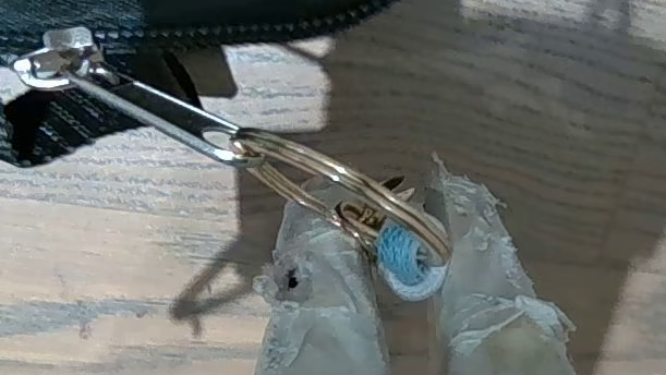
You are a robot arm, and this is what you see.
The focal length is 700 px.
the point at (x=120, y=362) distance from lens (millimeters): 296
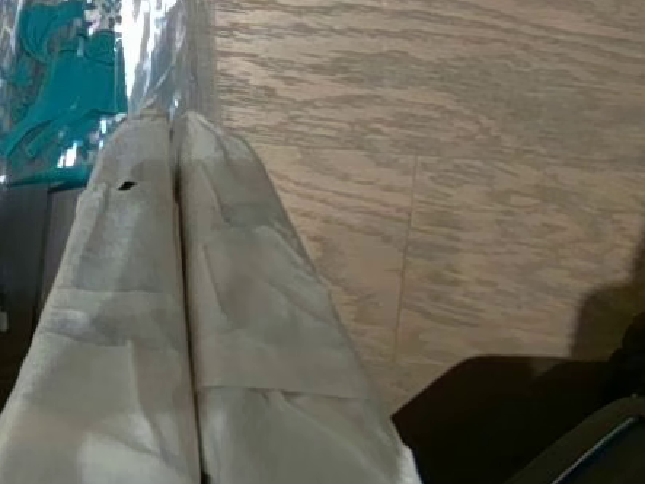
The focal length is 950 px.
the point at (x=561, y=216) distance from lens (millimeters): 633
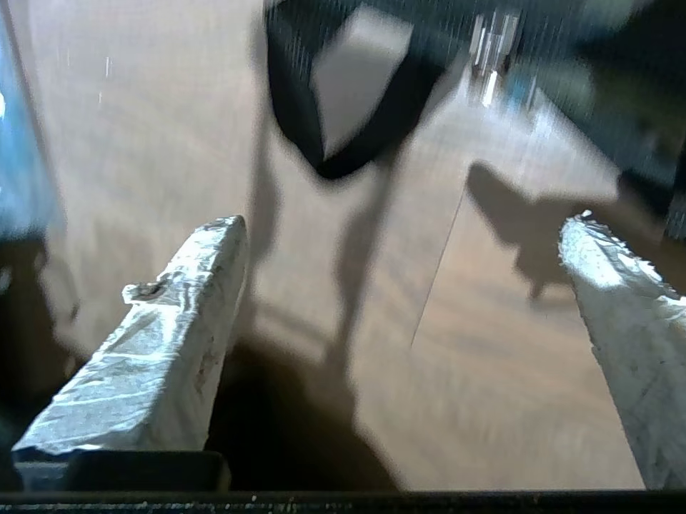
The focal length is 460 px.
the point at (x=461, y=340) distance from lens (millimeters): 322
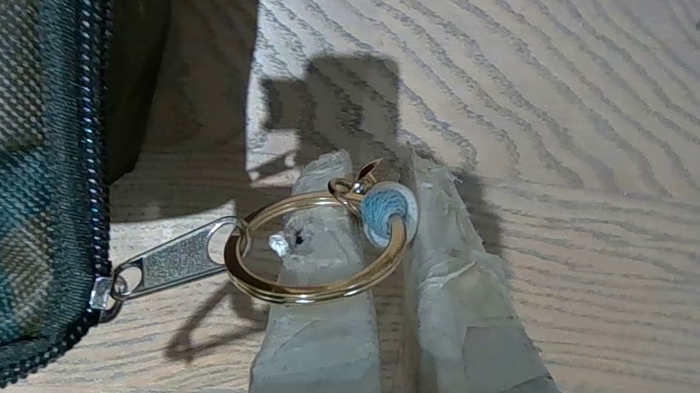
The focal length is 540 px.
the point at (x=629, y=128) distance from lens (millimeters): 303
